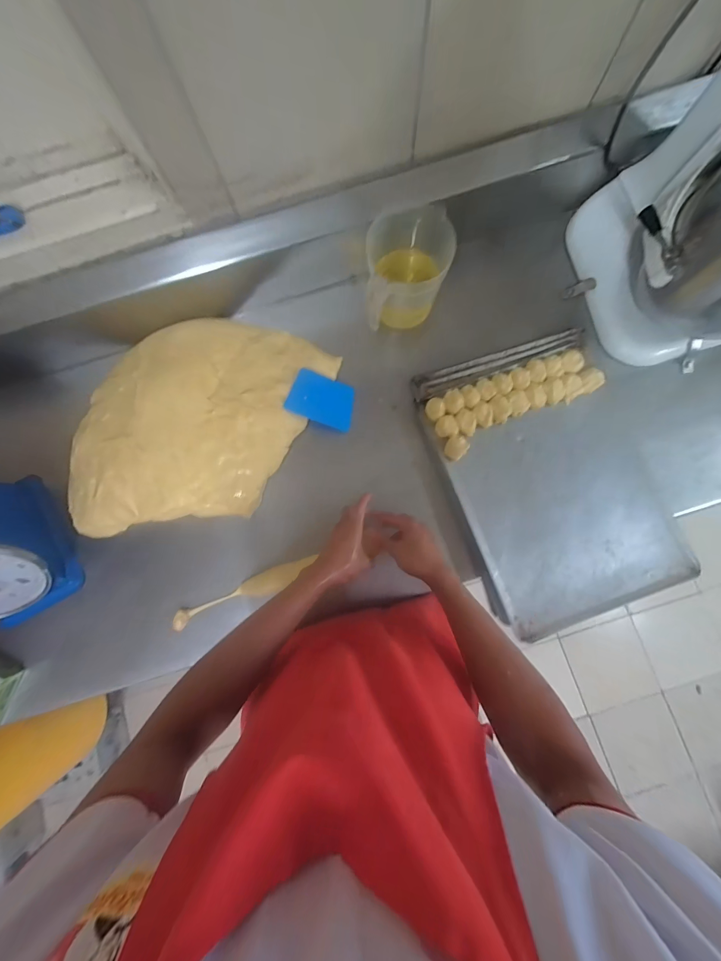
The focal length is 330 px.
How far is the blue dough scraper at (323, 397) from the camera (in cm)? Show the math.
Opposite edges: (290, 388), (352, 412)
True size ≈ 12.8 cm
Apparent size = √((352 - 290)² + (412 - 388)²) = 66 px
Depth = focal length · true size / apparent size = 330 · 12.8 / 66 = 64.0 cm
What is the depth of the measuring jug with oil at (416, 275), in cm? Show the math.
Opposite edges: (411, 209), (411, 329)
True size ≈ 21.8 cm
Apparent size = 329 - 209 = 120 px
Depth = focal length · true size / apparent size = 330 · 21.8 / 120 = 60.0 cm
